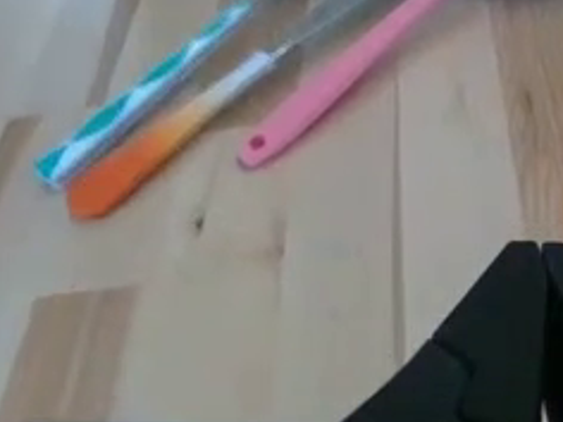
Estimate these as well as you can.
[request] Let me check the distance from the spot at (x=540, y=184) to the spot at (x=192, y=382). Report lengths in metres.
[reply] 0.137
[request] So how far away from us is the spot at (x=192, y=382) in this picture, in metres?
[reply] 0.268
[request] What depth does the camera see the spot at (x=17, y=175) at, in metres?
[reply] 0.356
[request] From the camera's viewpoint, is the spot at (x=540, y=184) closer in than the spot at (x=51, y=22)? Yes or no?
[reply] Yes
[request] Work out how far the spot at (x=203, y=215) is from the camera's viewpoint. Report lengths in metres.
[reply] 0.312
